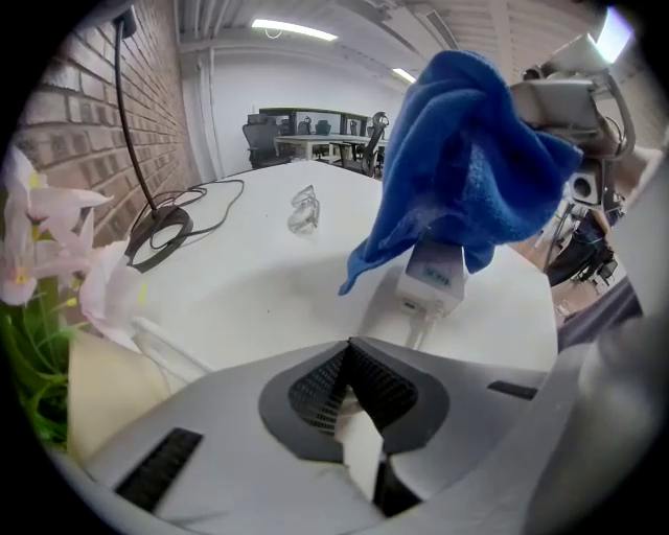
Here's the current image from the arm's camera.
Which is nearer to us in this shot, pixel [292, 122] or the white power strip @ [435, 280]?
The white power strip @ [435, 280]
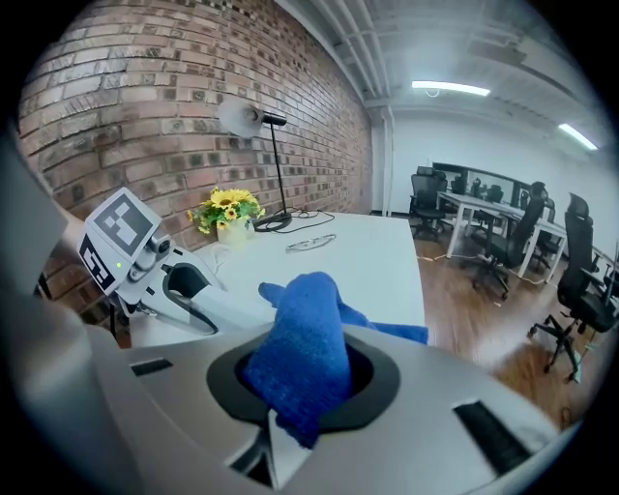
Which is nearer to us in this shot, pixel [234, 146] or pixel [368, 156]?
Pixel [234, 146]
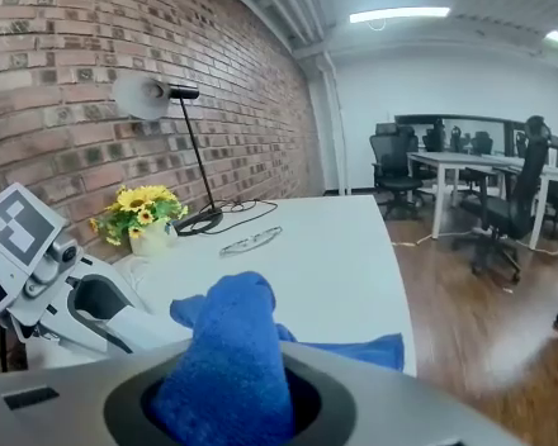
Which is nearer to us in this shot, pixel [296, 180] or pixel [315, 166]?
Pixel [296, 180]
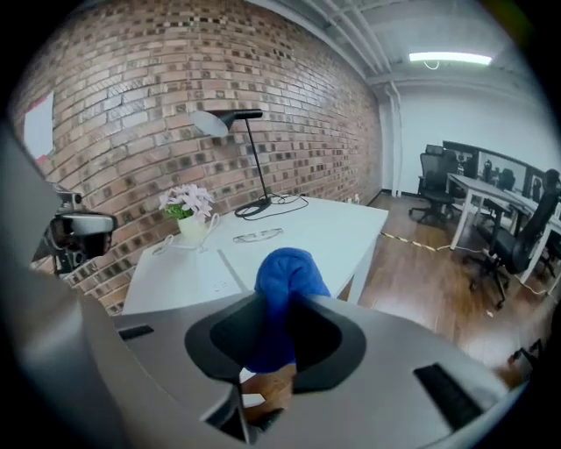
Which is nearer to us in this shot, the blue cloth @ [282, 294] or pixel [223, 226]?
The blue cloth @ [282, 294]
